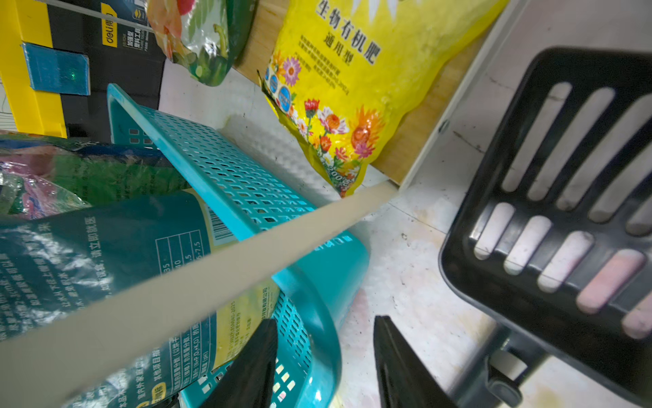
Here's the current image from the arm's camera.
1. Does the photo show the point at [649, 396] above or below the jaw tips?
below
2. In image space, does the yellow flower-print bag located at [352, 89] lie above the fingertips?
yes
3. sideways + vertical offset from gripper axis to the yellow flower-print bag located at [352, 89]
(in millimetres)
14 millimetres right, 83 millimetres up
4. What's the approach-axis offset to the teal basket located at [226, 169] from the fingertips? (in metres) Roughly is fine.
~0.13 metres
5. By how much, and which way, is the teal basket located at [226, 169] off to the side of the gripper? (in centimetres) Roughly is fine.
9 centimetres left
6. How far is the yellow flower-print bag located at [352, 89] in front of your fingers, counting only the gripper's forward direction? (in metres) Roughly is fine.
~0.07 metres
